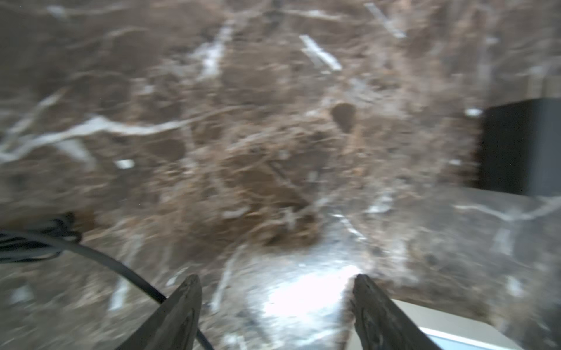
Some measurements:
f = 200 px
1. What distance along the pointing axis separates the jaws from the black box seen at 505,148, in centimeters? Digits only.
4.7
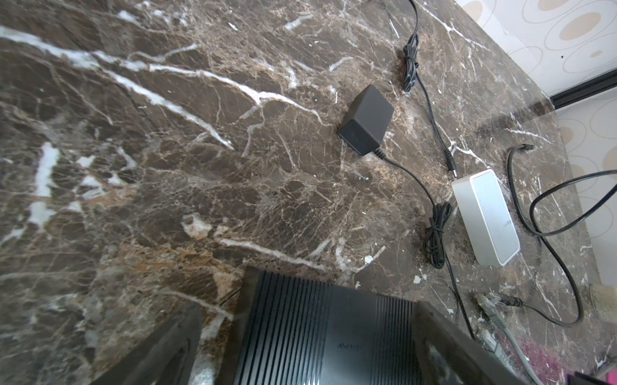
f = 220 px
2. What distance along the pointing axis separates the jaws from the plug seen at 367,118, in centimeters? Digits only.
13.2
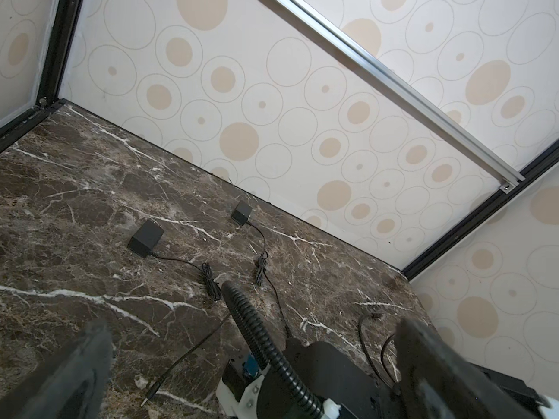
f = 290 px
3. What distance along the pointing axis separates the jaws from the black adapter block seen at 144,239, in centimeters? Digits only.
30.8
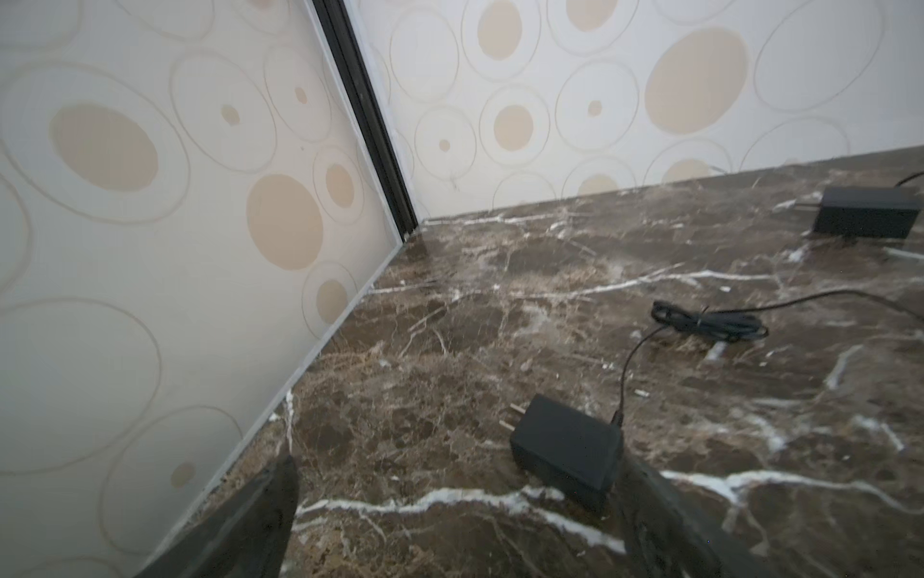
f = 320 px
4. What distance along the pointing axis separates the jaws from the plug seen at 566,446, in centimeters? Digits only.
5.1
